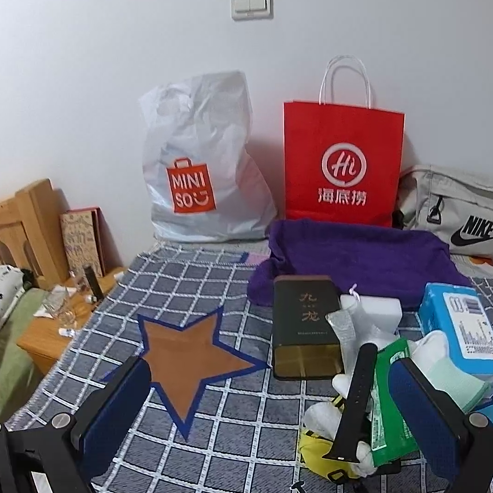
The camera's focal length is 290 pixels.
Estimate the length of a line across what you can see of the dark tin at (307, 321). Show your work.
Real size ≈ 12.7 cm
Edge pixels: (307, 275), (307, 380)
Size in pixels = 380 − 275 = 105 px
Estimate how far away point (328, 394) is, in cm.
28.4
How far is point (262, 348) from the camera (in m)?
0.335
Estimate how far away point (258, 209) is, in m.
0.517
